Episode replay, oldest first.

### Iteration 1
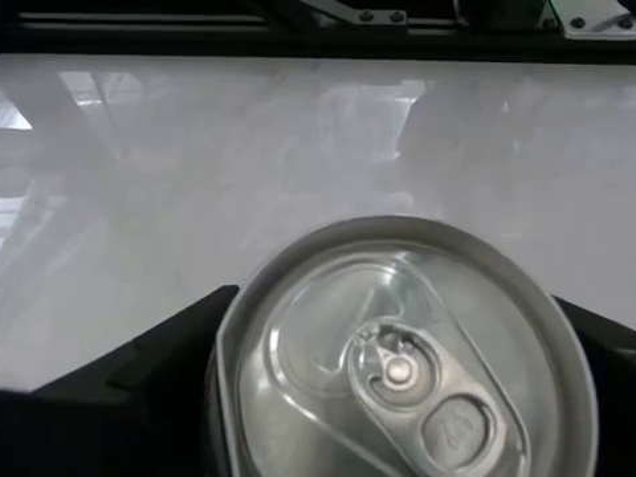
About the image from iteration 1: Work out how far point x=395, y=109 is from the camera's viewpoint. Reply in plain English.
Maybe 28.5 cm.
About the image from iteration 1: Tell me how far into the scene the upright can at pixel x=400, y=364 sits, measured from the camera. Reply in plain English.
6.9 cm.

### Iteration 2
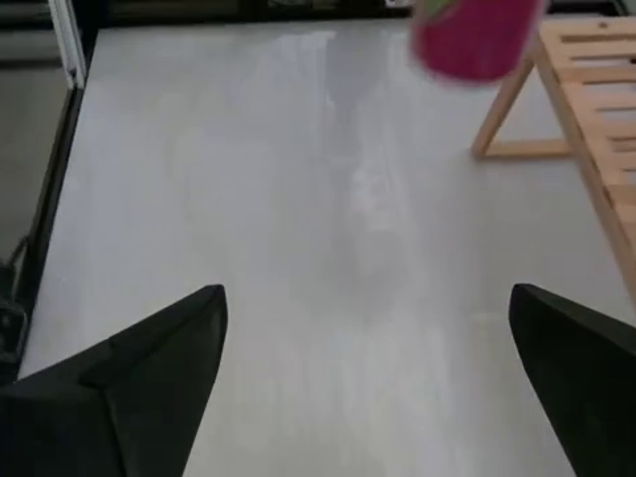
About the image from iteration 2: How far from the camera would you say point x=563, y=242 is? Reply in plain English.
About 44.9 cm.
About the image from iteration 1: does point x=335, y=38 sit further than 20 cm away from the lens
yep
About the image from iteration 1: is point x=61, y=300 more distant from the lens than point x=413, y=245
yep
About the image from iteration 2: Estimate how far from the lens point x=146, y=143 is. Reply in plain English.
Depth: 51.2 cm.
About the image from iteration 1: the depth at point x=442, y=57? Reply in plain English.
About 30.9 cm.
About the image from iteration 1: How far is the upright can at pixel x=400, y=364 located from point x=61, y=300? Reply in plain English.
I'd say 20.3 cm.
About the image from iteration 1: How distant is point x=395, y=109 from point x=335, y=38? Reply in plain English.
Just about 6.8 cm.
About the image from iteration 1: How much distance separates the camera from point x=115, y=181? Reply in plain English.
The camera is 25.9 cm from point x=115, y=181.
